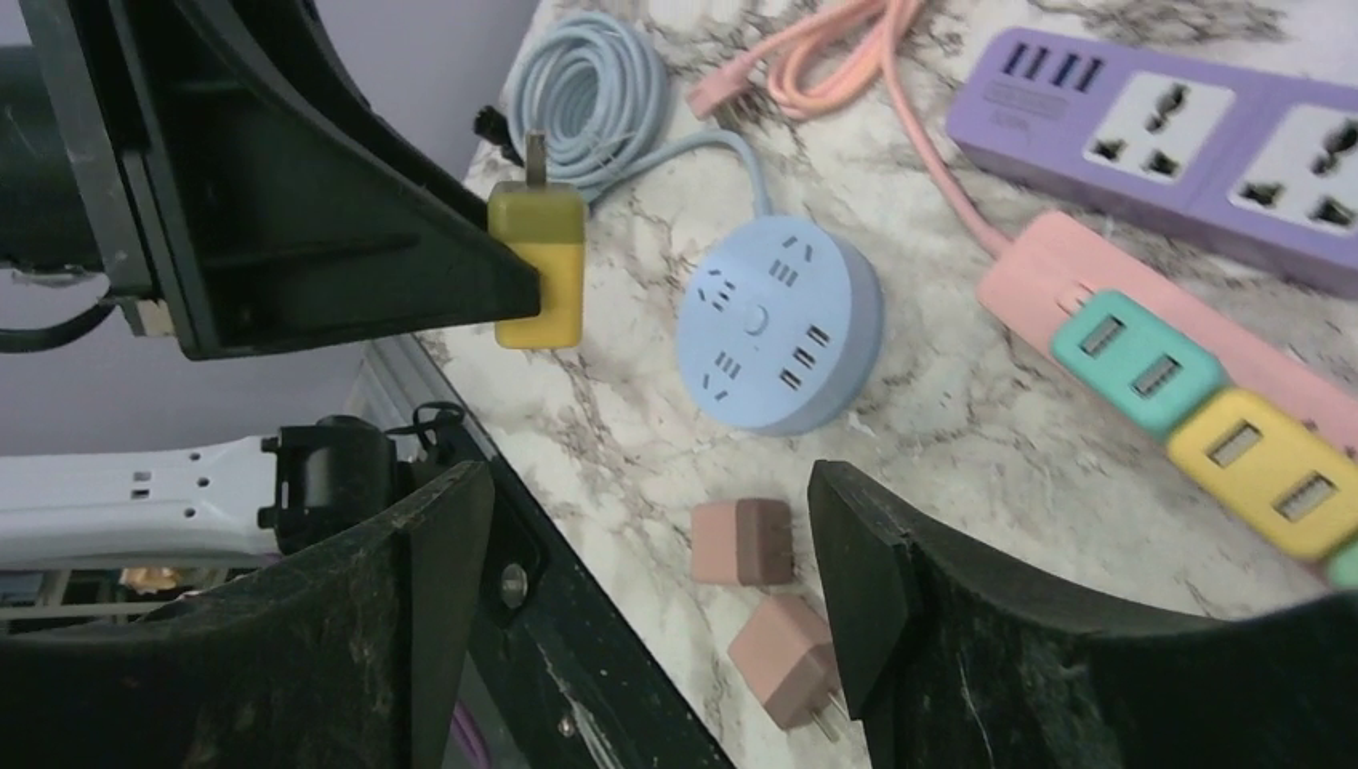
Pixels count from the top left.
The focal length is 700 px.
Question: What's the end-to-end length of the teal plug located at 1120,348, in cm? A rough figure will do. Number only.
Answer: 4

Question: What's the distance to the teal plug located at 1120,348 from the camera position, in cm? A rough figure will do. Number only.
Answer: 19

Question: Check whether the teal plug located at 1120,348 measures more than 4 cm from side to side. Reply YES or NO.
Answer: NO

